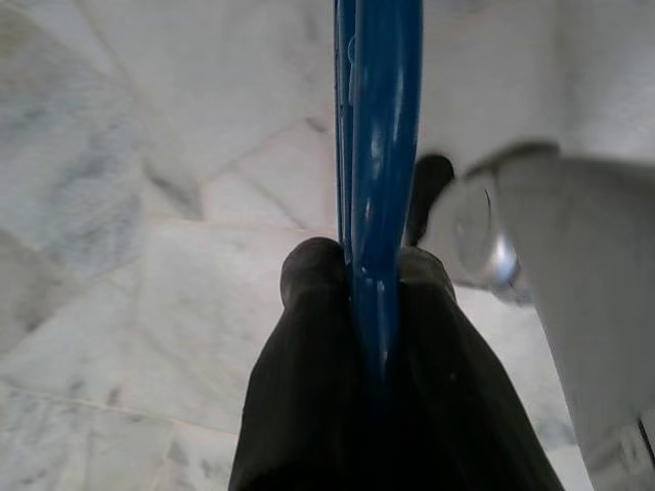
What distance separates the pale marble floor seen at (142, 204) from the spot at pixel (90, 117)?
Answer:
Straight line: 6 in.
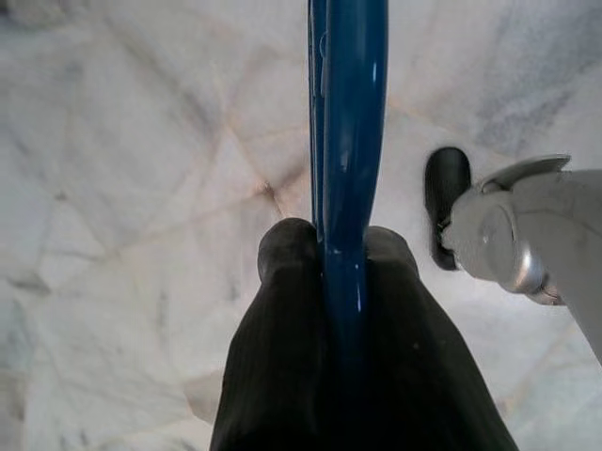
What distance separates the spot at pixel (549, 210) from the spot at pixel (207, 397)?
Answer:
Straight line: 31 in.
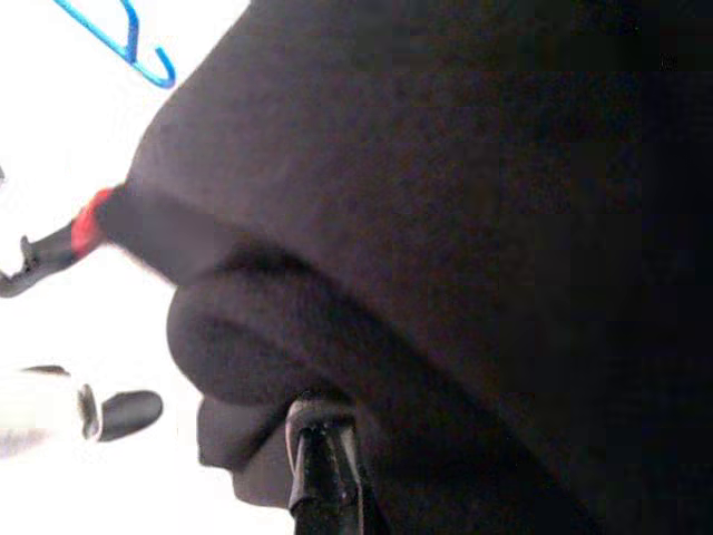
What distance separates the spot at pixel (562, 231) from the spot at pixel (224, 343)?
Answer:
Straight line: 2 in.
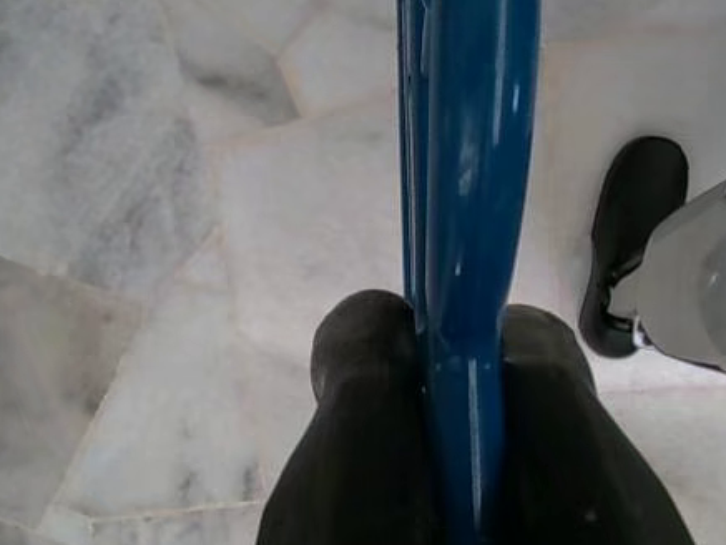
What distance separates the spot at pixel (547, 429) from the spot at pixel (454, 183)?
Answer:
Straight line: 1 in.
